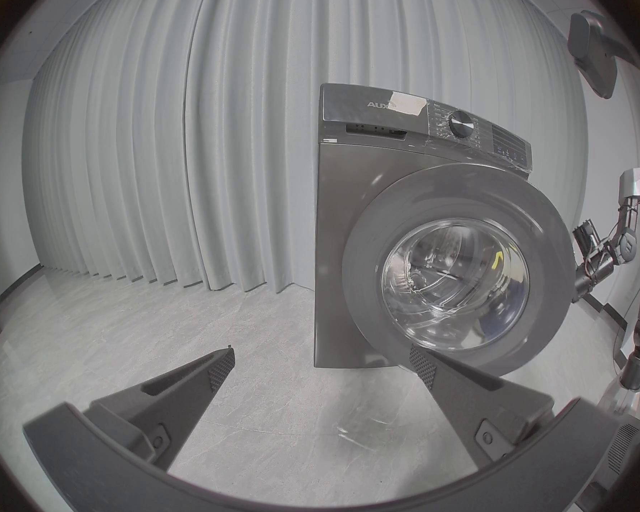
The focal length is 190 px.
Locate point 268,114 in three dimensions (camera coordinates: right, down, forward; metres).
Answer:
(-0.223, -0.616, 0.677)

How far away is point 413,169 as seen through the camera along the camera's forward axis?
0.339m

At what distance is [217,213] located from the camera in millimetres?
899

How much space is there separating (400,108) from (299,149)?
1.911 ft

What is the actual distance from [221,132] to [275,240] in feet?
1.930

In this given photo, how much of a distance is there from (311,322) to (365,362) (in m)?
0.337

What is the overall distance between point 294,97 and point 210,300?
3.700 ft

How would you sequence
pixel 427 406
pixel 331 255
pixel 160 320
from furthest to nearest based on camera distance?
pixel 160 320 → pixel 427 406 → pixel 331 255

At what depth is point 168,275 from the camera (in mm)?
1027

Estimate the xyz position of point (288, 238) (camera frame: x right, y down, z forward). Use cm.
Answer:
(-17.0, -9.1, 98.7)

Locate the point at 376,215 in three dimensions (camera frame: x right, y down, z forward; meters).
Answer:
(0.112, -0.081, 0.360)

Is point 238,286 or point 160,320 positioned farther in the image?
point 238,286

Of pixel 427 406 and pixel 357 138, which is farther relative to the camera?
pixel 427 406

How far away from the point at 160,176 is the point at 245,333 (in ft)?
2.982

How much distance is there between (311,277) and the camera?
102.0cm

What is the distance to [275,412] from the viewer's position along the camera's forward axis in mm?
477

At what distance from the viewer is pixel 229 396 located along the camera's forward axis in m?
0.507

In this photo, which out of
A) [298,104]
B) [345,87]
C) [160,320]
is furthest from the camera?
[160,320]

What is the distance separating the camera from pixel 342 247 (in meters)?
0.417

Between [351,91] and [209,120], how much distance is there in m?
0.796

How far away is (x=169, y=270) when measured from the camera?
1.017 m

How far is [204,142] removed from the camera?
0.724 m

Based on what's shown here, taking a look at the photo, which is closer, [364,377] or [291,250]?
[364,377]
